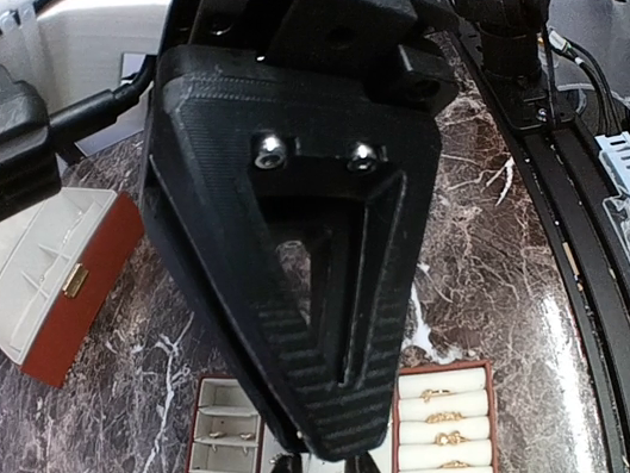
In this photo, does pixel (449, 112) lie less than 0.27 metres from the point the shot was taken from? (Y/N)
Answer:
N
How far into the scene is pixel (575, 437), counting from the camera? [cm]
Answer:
Roughly 19.8 centimetres from the viewpoint.
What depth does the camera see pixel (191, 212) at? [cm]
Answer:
Depth: 7.4 centimetres.
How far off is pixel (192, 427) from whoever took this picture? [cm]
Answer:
The camera is 27.3 centimetres from pixel (192, 427).
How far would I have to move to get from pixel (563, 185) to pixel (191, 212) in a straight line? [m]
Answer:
Around 0.329 metres, point to point.
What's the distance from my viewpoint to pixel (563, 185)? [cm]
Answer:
About 30.2 centimetres.
